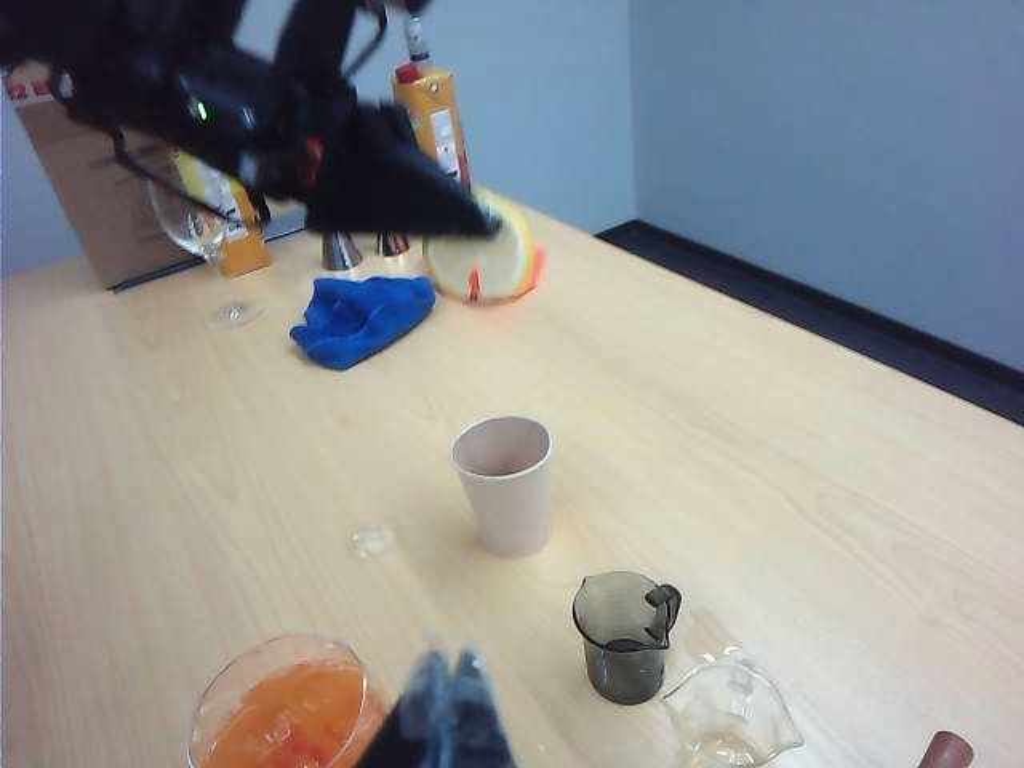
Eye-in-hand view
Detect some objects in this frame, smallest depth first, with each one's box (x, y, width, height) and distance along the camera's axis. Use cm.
glass of orange drink: [187, 635, 200, 133]; 28.4 cm
yellow white round container: [422, 190, 120, 112]; 34.2 cm
clear glass pitcher: [662, 659, 141, 109]; 44.4 cm
dark transparent measuring cup: [573, 571, 109, 133]; 47.3 cm
white cup: [451, 414, 103, 143]; 57.5 cm
blue cloth: [290, 277, 145, 93]; 87.9 cm
clear wine glass: [147, 165, 115, 165]; 103.8 cm
brown cardboard box: [6, 66, 194, 222]; 104.6 cm
metal jigger: [376, 232, 34, 24]; 108.9 cm

